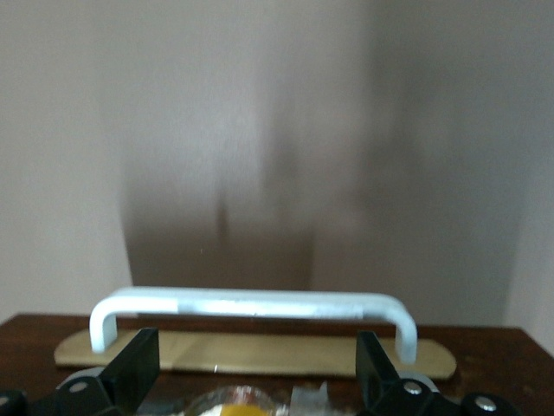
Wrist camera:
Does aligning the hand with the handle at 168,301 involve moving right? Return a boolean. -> False
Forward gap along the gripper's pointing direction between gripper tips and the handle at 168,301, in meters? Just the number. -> 0.013
